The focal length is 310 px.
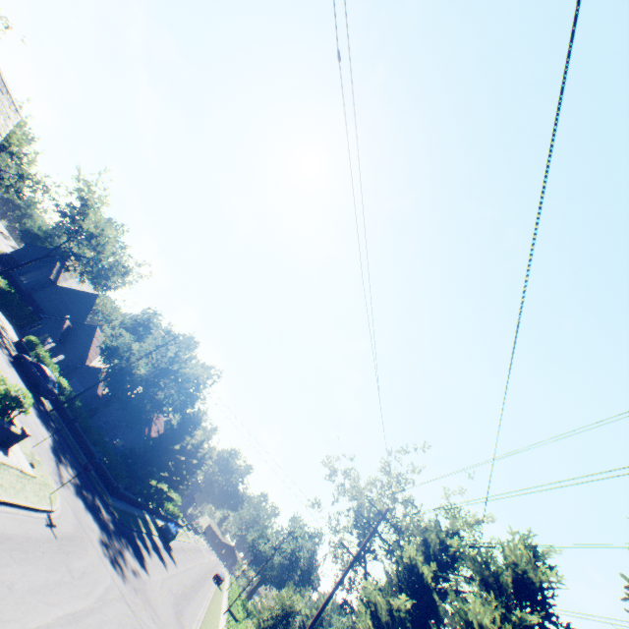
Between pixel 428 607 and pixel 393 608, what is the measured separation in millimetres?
1335

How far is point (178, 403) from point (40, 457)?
20.1m

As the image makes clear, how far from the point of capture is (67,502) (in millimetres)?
16766

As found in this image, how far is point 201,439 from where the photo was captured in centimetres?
4094

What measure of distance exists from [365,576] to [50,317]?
50.0 meters

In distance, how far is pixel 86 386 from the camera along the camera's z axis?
3978 cm

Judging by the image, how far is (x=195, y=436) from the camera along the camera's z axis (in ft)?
121

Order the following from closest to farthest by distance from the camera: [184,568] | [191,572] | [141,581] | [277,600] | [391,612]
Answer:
1. [391,612]
2. [141,581]
3. [277,600]
4. [184,568]
5. [191,572]

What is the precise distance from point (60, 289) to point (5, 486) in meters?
48.3

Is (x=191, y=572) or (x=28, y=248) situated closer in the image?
(x=191, y=572)

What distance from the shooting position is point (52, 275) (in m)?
47.5

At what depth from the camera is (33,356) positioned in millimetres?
32375

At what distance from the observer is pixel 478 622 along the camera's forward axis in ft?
27.0

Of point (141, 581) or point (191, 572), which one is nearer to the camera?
point (141, 581)

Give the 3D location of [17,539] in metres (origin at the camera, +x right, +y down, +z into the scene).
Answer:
(-9.98, 7.54, 10.55)

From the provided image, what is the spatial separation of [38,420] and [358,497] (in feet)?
88.9

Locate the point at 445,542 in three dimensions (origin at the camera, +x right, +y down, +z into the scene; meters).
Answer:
(6.01, 10.43, 14.41)

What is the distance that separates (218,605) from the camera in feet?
132

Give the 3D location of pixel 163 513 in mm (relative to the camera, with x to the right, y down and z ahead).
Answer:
(-21661, 28575, 45156)

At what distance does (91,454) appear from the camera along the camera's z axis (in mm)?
28188

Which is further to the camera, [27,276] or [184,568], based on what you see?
[27,276]

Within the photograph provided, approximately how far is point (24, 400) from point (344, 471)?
30.2 metres

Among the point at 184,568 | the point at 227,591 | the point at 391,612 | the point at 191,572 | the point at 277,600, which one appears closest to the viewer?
the point at 391,612
